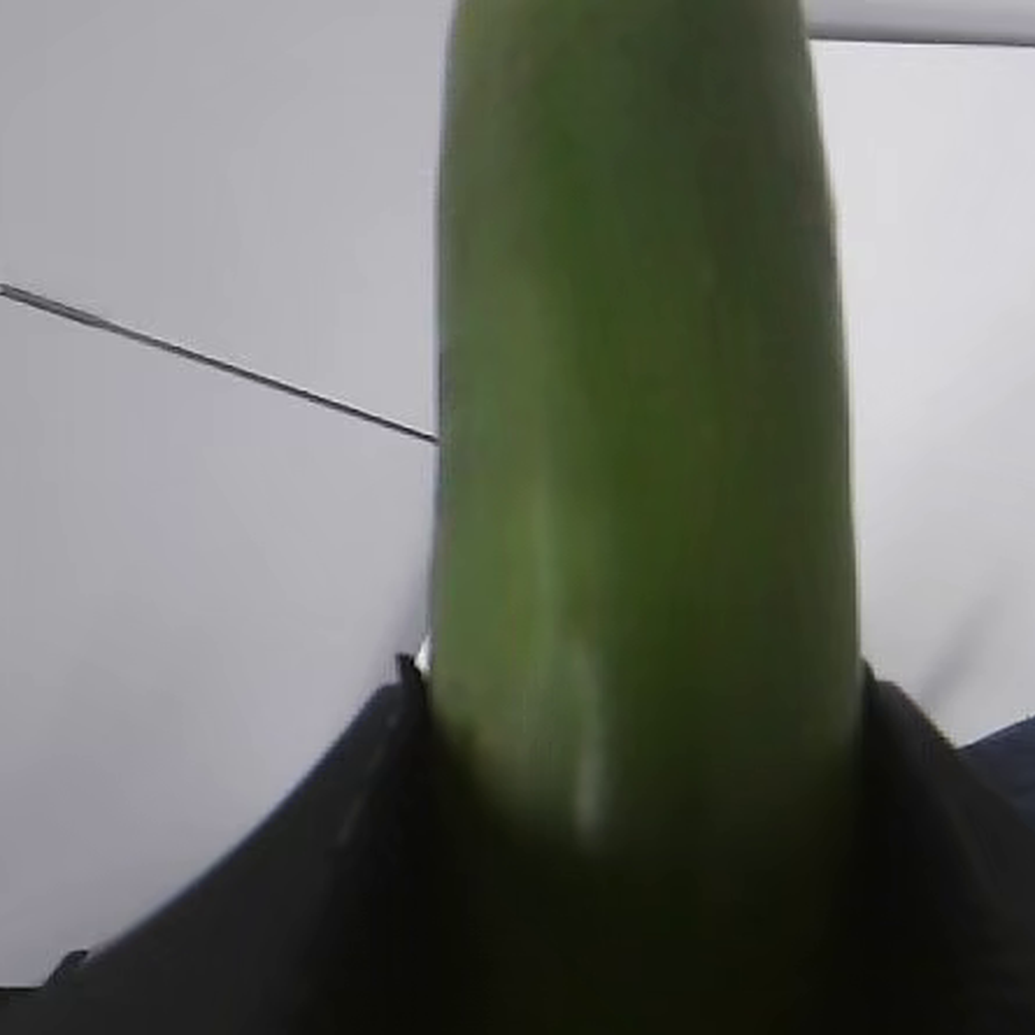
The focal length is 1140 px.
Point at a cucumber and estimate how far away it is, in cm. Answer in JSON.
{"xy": [645, 675], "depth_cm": 8.9}
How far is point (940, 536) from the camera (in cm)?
47.3
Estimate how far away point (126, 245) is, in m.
0.634
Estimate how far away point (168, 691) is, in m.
0.754
